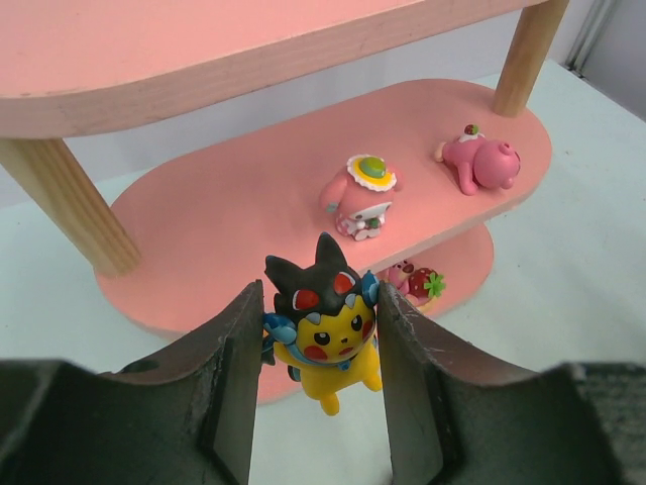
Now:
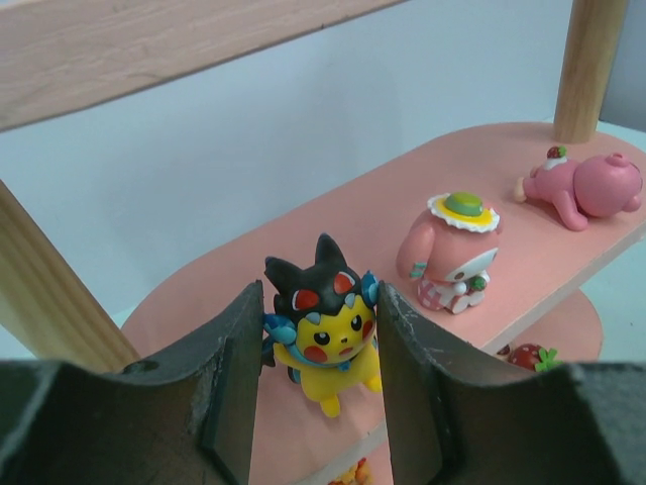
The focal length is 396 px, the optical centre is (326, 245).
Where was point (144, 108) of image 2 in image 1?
out of view
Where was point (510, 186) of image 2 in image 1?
[435, 147]
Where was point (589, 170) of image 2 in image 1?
[487, 151]
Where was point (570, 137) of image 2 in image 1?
[502, 110]
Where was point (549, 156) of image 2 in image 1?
[465, 131]
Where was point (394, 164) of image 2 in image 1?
[354, 102]
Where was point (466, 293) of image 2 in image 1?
[366, 228]
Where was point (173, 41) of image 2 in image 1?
[168, 102]
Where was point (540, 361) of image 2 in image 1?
[429, 281]
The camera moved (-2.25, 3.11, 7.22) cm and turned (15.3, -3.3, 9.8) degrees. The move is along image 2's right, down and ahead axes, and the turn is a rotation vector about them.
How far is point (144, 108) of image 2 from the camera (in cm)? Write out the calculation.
Match in image 1: out of view, so can't triangulate
Estimated depth ≈ 44.2 cm
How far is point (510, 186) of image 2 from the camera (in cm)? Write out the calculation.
Match in image 1: (435, 147)
Lens distortion: small
With the camera's turn undone = (435, 147) rotated by (-15.3, 3.3, -9.8) degrees = (447, 235)
Parallax in x = 447 - 510 = -63 px
Pixels from centre = 447 - 326 = 121 px
Depth = (focal length * move right - pixels from centre * move ahead) / parallax = (396 * (-2.25) - 121 * 7.22) / (-63) = (-891 - 873.62) / (-63) = -1764.62 / (-63) = 28.0 cm
